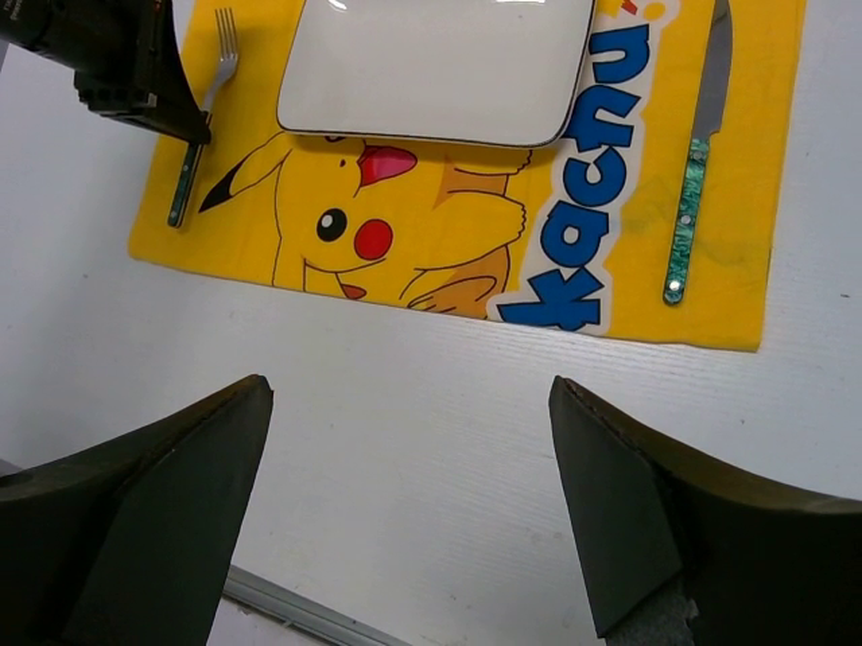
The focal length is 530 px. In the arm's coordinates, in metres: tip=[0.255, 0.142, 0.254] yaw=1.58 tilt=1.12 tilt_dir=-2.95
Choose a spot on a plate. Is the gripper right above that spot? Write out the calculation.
Plate: at (450, 70)
Where the gripper would land: (541, 419)
Error right in the picture ~ -0.057 m
Error up in the picture ~ 0.274 m
Picture right, in the arm's axes = (cos(yaw), sin(yaw)) = (cos(1.58), sin(1.58)) = (-0.009, 1.000)
Picture up, in the arm's axes = (-sin(yaw), cos(yaw)) = (-1.000, -0.009)
Move = error right * picture right + error up * picture up = -0.057 * (-0.009, 1.000) + 0.274 * (-1.000, -0.009) = (-0.273, -0.059) m
Goal = tip + move = (0.255, 0.142) + (-0.273, -0.059) = (-0.018, 0.083) m
Length of the move = sqrt((-0.273)**2 + (-0.059)**2) = 0.279 m
Lined up (within 0.02 m)? 0.279 >= 0.02, so no
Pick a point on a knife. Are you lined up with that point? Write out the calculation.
Knife: at (719, 50)
Where the gripper would land: (541, 419)
Error right in the picture ~ 0.134 m
Error up in the picture ~ 0.253 m
Picture right, in the arm's axes = (cos(yaw), sin(yaw)) = (cos(1.58), sin(1.58)) = (-0.009, 1.000)
Picture up, in the arm's axes = (-sin(yaw), cos(yaw)) = (-1.000, -0.009)
Move = error right * picture right + error up * picture up = 0.134 * (-0.009, 1.000) + 0.253 * (-1.000, -0.009) = (-0.254, 0.132) m
Goal = tip + move = (0.255, 0.142) + (-0.254, 0.132) = (0.001, 0.274) m
Length of the move = sqrt((-0.254)**2 + 0.132**2) = 0.286 m
Lined up (within 0.02 m)? 0.286 >= 0.02, so no
